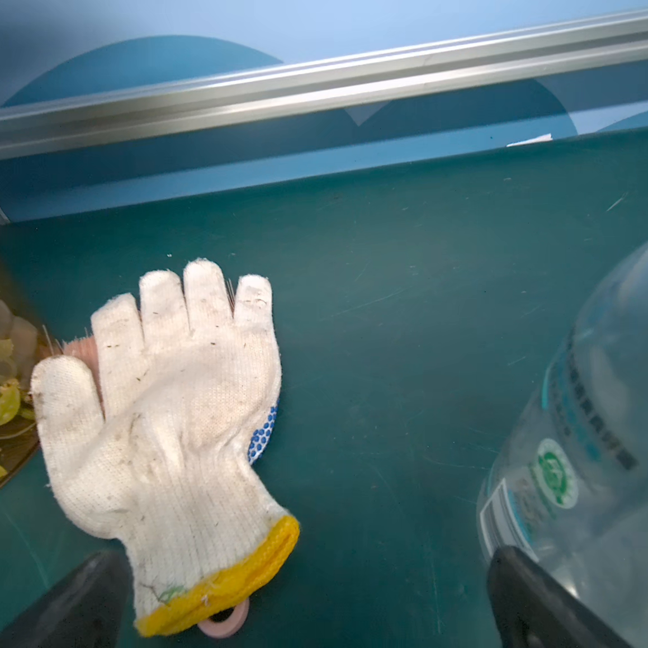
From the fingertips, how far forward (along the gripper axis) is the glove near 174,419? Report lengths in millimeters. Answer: 82 mm forward.
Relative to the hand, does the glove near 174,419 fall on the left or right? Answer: It's left for the glove near 174,419.
